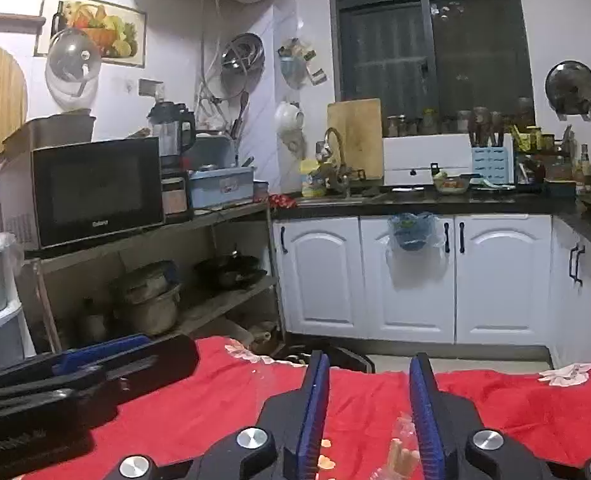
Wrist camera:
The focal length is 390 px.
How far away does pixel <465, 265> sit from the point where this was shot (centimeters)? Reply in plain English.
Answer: The estimated depth of pixel <465, 265> from the camera is 152 centimeters.
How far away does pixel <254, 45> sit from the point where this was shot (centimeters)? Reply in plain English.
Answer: The estimated depth of pixel <254, 45> from the camera is 198 centimeters.
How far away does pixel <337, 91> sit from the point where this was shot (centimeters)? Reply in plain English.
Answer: The estimated depth of pixel <337, 91> from the camera is 224 centimeters.
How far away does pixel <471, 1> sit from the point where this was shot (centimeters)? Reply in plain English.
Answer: The estimated depth of pixel <471, 1> from the camera is 186 centimeters.
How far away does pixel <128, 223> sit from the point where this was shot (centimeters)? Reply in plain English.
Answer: The estimated depth of pixel <128, 223> from the camera is 106 centimeters.
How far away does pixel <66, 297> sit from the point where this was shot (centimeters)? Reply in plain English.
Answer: The estimated depth of pixel <66, 297> from the camera is 127 centimeters.
